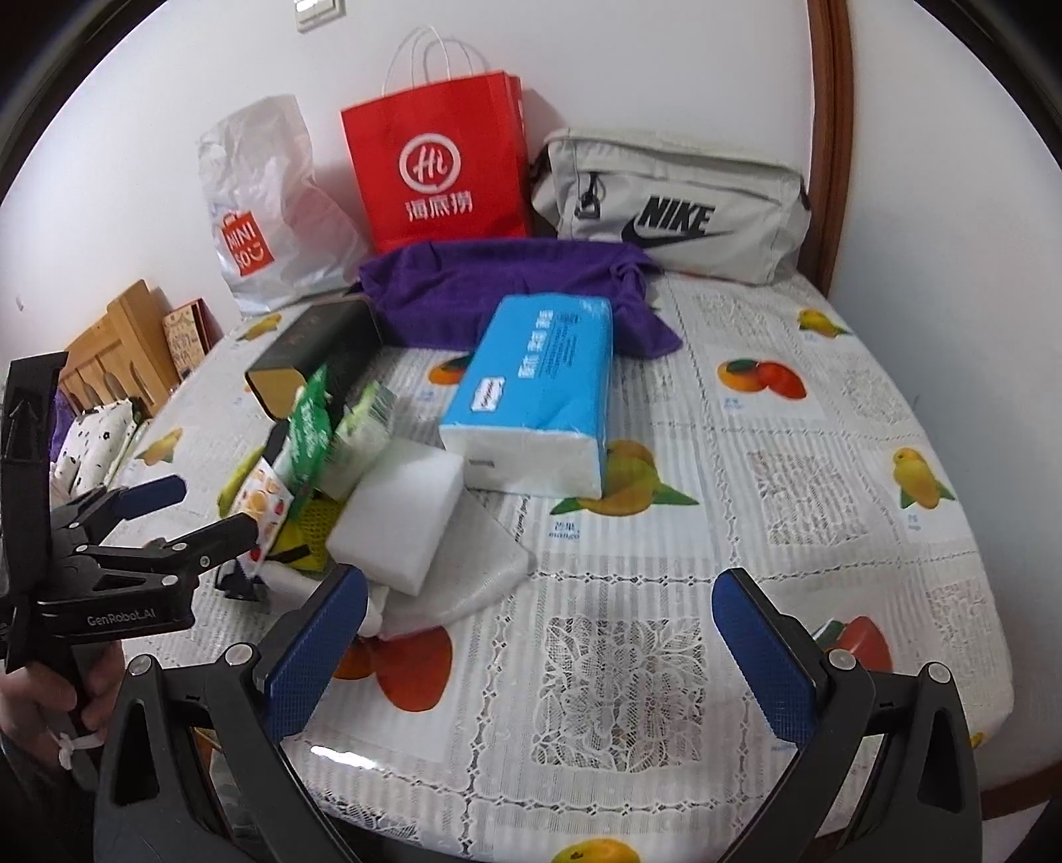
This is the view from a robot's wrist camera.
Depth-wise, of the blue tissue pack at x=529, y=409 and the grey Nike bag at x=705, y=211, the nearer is the blue tissue pack.
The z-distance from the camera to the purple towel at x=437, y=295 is 453 millimetres.
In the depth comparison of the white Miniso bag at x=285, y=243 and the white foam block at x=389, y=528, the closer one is the white foam block.
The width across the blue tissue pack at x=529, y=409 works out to 87 millimetres.
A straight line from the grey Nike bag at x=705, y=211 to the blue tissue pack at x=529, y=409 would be 380 millimetres long.
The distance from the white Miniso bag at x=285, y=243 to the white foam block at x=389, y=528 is 478 millimetres.
